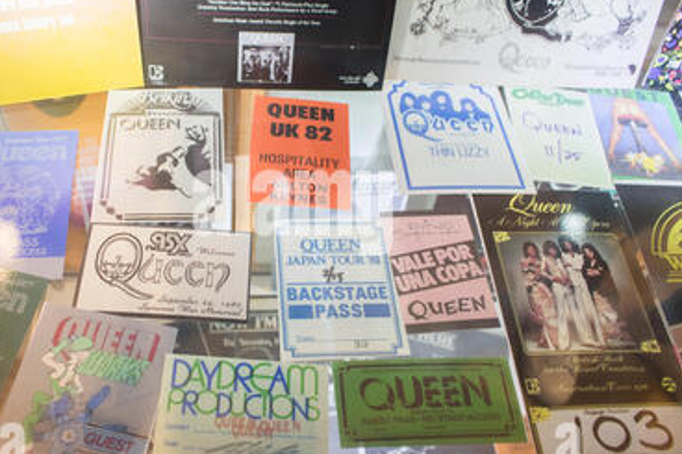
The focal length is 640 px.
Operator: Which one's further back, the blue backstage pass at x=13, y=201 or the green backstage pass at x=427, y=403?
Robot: the blue backstage pass
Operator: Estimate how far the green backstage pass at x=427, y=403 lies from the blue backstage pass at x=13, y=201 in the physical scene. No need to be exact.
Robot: ~0.31 meters
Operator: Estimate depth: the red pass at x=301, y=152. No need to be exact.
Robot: ~0.49 meters
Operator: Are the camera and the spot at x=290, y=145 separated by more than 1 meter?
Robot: no
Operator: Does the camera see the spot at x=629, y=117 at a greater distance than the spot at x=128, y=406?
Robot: yes
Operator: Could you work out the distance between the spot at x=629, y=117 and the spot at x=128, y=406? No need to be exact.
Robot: ~0.44 meters
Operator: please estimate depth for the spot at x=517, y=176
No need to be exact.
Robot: ~0.48 meters
